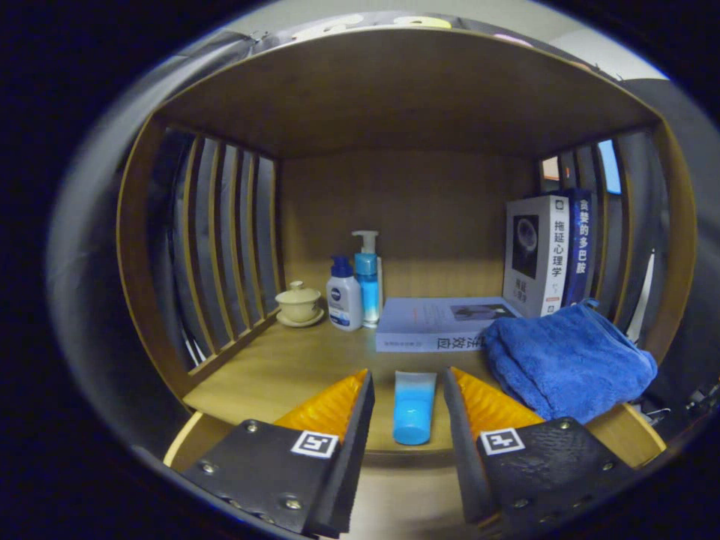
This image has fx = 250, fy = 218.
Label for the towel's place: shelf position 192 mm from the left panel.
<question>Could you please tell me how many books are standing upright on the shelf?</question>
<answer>Two books</answer>
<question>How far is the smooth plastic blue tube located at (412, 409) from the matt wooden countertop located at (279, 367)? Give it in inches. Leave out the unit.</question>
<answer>7.8</answer>
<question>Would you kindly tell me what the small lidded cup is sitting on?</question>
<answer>A matching saucer</answer>
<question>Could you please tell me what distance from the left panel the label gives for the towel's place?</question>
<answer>192 mm</answer>
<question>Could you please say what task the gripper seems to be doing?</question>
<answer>Picking up or placing a small blue tube</answer>
